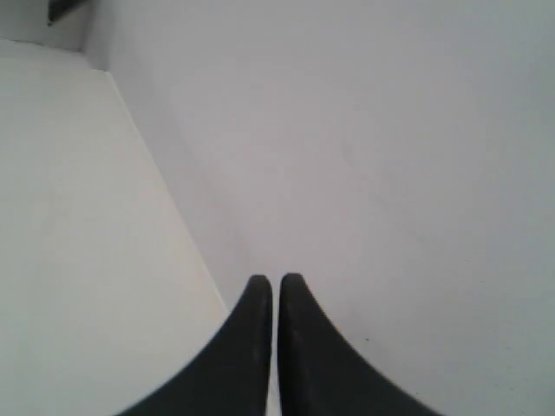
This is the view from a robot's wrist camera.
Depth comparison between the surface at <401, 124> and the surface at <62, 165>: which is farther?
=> surface at <62, 165>
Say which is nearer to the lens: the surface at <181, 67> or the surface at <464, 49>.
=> surface at <464, 49>
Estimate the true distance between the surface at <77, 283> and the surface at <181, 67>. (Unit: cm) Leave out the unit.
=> 67.3
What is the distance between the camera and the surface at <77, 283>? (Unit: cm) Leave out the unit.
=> 103.1
